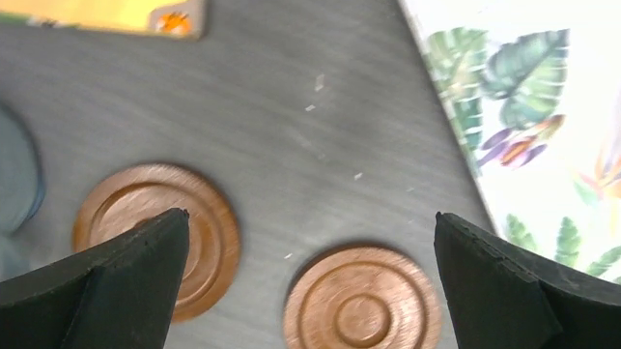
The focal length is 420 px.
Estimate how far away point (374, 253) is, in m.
0.280
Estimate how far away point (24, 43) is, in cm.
26.2
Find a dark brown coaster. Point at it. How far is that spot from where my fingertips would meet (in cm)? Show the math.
Where the fingertips would meet: pixel (310, 220), depth ~ 14.9 cm
Dark brown coaster: pixel (361, 311), depth ~ 28.8 cm
Ahead = object depth - fingertip depth = 28.8 - 14.9 = 13.9 cm
Right of the fingertips ~ 3.3 cm
Down from the fingertips ~ 8.0 cm
Straight-line distance = sqrt(ahead**2 + right**2 + down**2) = sqrt(13.9**2 + 3.3**2 + 8.0**2) = 16.4 cm
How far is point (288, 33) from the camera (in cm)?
26.8
